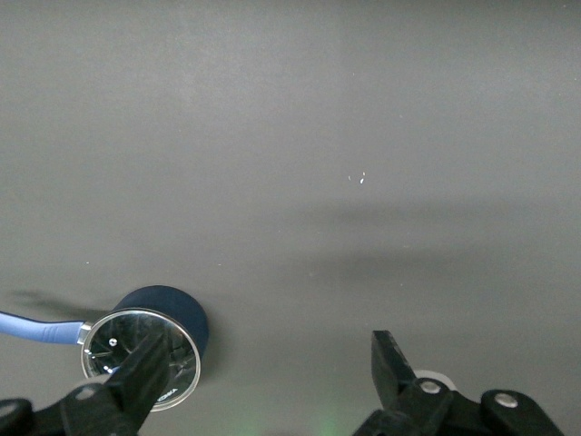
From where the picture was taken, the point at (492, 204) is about 53 cm away.
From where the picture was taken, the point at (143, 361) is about 13 cm away.
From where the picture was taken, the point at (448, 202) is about 53 cm away.
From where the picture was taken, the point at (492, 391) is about 10 cm away.
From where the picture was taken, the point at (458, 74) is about 48 cm away.
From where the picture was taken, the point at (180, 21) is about 46 cm away.
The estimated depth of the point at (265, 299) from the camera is 57 cm.
